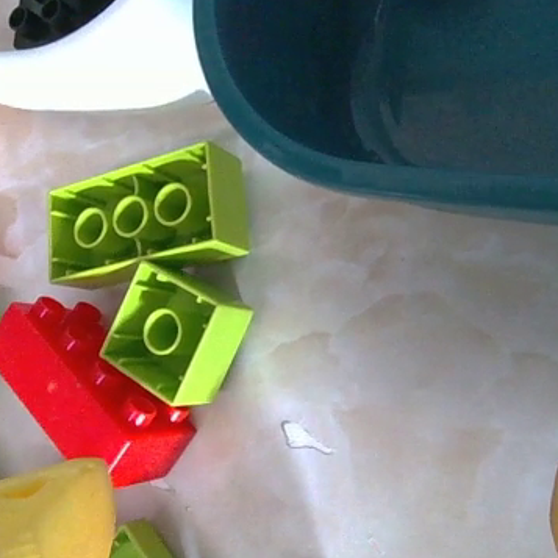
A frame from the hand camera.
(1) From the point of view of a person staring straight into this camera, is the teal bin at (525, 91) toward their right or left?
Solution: Left
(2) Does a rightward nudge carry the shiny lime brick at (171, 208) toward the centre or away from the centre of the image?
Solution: Toward the centre
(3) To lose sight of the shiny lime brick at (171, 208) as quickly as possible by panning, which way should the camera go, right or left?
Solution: Right
